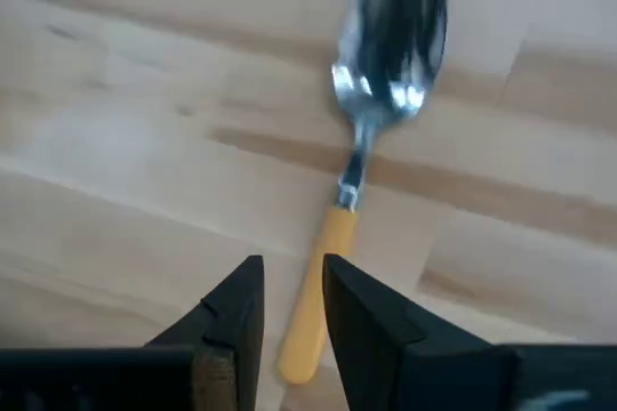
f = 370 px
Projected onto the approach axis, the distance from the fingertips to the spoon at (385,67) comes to 6.5cm.
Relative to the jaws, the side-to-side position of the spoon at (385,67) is 3.9cm to the right.
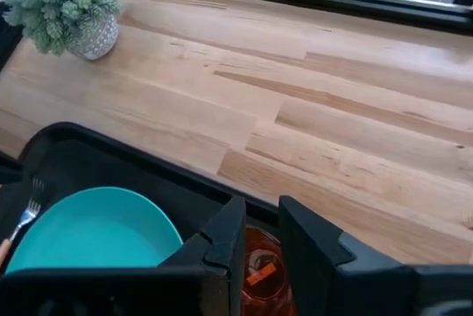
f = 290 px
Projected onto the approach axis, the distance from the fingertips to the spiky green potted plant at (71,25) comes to 32.5cm.
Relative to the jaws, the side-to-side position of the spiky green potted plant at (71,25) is 23.7cm to the left.
